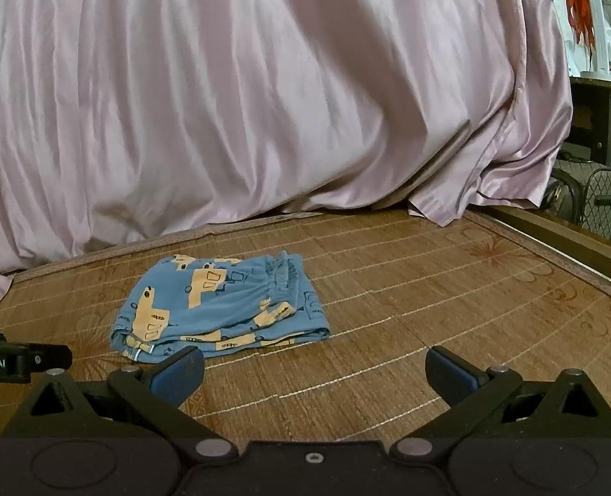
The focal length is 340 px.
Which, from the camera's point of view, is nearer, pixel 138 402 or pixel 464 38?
pixel 138 402

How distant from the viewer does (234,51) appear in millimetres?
525

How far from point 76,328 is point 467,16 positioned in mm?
828

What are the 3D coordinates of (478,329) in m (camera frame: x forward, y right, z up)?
(0.327, 0.189, -0.088)

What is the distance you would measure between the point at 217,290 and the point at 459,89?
1.636 ft

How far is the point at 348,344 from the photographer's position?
327 mm

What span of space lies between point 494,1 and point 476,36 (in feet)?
0.50

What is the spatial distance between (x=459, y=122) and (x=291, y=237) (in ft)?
1.15

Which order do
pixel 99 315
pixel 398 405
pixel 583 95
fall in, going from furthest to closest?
1. pixel 583 95
2. pixel 99 315
3. pixel 398 405

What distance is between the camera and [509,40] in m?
0.52

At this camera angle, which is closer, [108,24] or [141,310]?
[141,310]

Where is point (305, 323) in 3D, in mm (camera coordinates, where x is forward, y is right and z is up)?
(341, -1, -77)

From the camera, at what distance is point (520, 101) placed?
556 mm

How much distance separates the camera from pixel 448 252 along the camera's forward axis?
0.50 metres

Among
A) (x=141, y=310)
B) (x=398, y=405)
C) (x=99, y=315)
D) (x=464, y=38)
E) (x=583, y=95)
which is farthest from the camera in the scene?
(x=583, y=95)

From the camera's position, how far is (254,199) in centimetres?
63.9

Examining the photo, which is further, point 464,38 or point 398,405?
point 464,38

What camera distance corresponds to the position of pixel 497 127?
0.58 metres

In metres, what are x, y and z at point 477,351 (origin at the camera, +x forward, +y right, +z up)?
(0.297, 0.173, -0.102)

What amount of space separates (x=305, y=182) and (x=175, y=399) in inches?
21.69

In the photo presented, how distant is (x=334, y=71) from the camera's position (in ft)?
1.81

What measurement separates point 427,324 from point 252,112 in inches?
18.25

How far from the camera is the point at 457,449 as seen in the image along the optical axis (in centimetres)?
4.9
